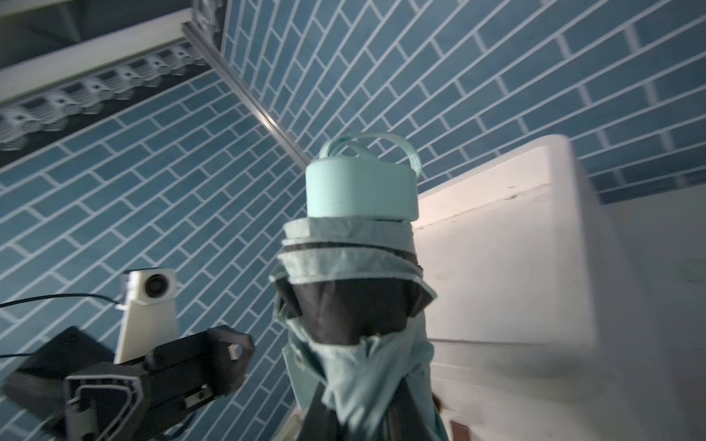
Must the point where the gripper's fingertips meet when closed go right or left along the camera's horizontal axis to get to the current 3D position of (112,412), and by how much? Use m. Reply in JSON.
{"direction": "left", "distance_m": 0.172}

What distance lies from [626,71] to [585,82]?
43mm

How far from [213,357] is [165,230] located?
564 mm

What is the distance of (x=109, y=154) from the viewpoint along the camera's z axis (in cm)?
63.1

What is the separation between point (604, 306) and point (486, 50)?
0.453 metres

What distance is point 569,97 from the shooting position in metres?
0.413

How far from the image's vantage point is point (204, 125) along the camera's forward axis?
76.0cm

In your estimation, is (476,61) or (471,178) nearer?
(471,178)

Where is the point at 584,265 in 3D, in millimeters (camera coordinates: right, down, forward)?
(136, 20, 148)

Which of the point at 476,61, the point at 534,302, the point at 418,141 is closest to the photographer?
the point at 534,302

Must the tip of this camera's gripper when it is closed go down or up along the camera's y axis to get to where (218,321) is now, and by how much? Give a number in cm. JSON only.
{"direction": "down", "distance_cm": 19.2}

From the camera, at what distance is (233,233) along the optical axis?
2.468ft

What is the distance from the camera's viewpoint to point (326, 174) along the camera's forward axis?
82mm

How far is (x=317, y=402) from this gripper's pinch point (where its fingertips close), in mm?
31

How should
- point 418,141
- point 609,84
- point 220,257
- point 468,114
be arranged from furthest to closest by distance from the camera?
point 220,257
point 418,141
point 468,114
point 609,84

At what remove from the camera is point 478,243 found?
0.827 ft

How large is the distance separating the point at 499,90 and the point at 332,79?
41.4 centimetres

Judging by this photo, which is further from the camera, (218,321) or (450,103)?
(218,321)

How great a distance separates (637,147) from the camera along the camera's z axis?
40.2 cm

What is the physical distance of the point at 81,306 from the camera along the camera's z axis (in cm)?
56.0

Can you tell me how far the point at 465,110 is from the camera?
1.732 ft

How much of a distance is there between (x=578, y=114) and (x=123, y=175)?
3.294 feet

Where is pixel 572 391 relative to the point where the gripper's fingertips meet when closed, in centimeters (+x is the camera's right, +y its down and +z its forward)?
(11.4, 3.0, 3.5)

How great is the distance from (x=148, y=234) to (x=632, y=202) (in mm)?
1058

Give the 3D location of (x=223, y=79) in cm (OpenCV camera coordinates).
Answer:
(-43.8, -45.8, 81.3)

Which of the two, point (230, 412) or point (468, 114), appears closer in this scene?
point (468, 114)

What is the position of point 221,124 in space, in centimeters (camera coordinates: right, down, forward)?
(-42.8, -30.9, 78.6)
